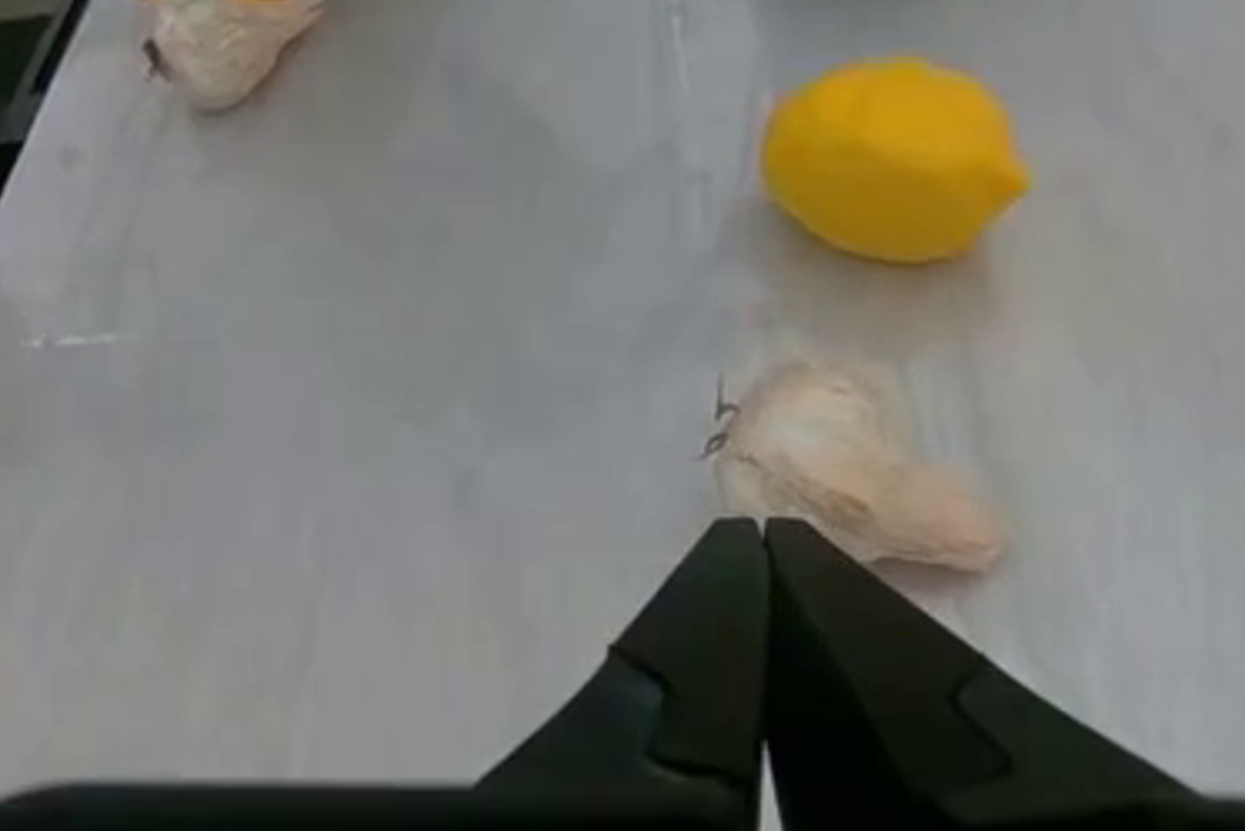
If the photo were rotated 180 degrees, which side of the lemon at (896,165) would the garlic bulb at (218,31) be on, left or right? Answer: right
Sweeping the lemon farther from the garlic bulb: fingers go on which side of the lemon, left or right, in the camera view? Answer: left
